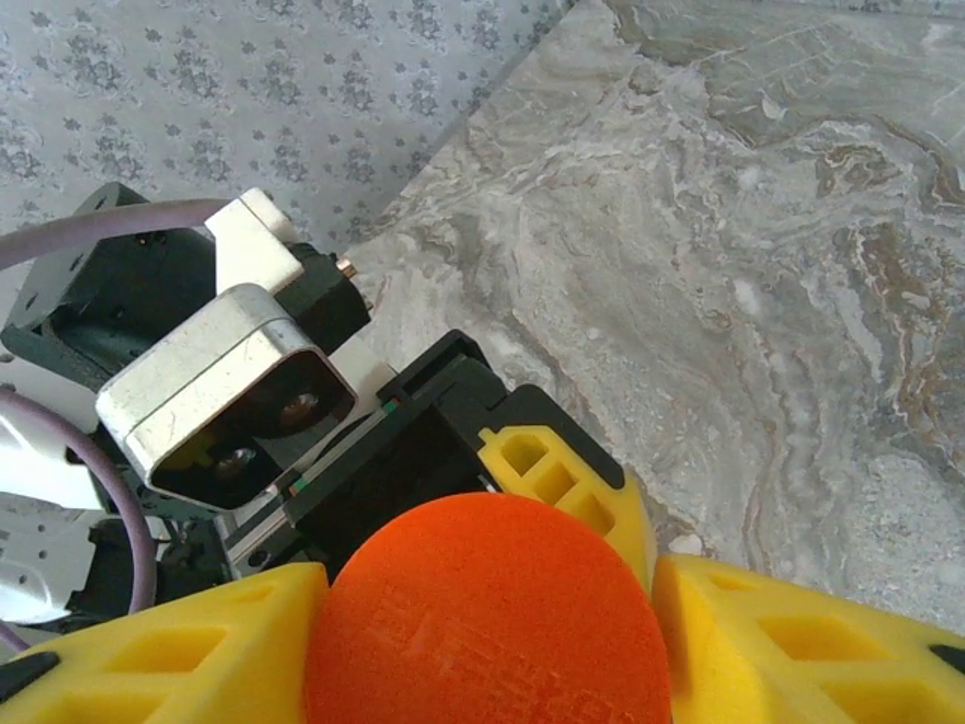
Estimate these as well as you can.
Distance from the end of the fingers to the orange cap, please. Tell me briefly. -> 1.6 centimeters, roughly.
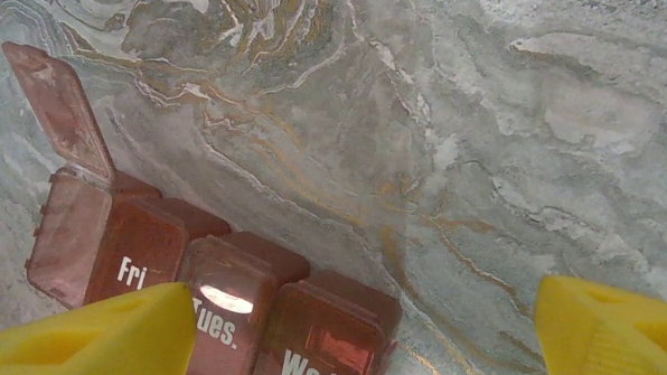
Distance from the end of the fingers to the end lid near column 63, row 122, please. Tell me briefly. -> 9.5 centimeters, roughly.
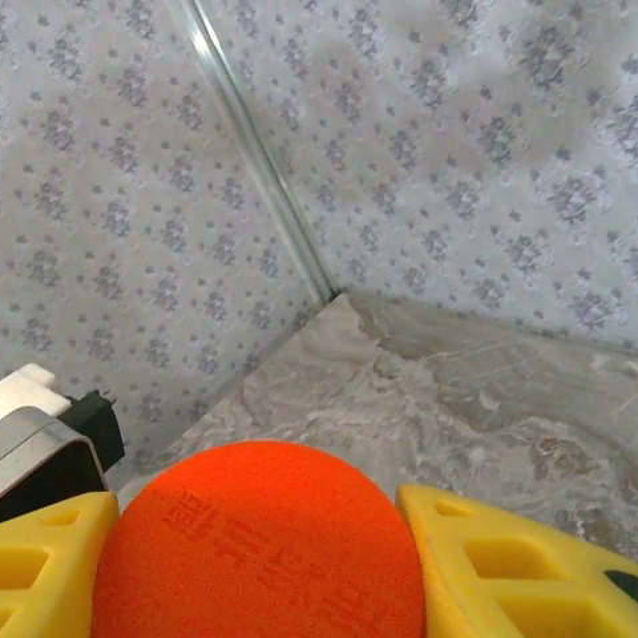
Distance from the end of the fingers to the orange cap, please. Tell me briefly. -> 1.6 centimeters, roughly.
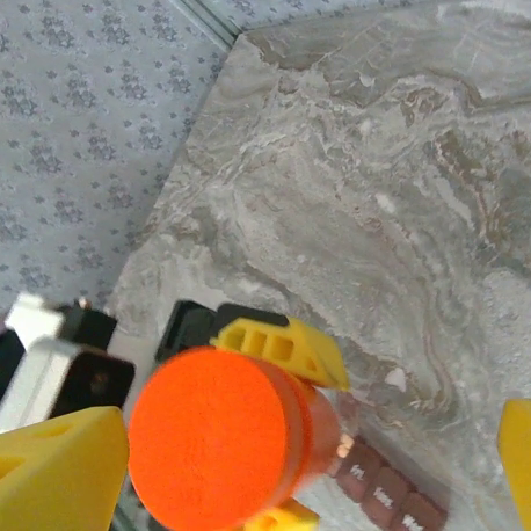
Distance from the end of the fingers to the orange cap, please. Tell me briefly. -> 4.1 centimeters, roughly.
